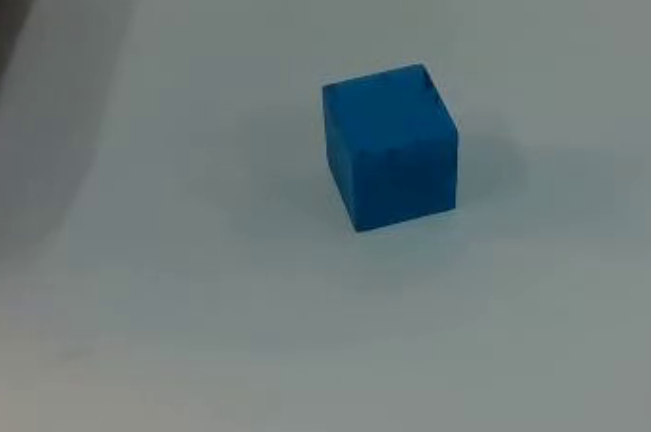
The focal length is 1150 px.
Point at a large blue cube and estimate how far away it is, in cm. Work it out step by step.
Pixel: (391, 131)
Endpoints: (374, 73), (410, 219)
Size in pixels = √((410 − 374)² + (219 − 73)²) = 150 px
Actual size ≈ 6.8 cm
Distance from the camera = focal length × actual size / size in pixels = 1150 × 6.8 / 150 = 52.1 cm
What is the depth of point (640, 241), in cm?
52.4
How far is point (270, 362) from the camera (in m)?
0.484
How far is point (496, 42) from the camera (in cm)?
61.9
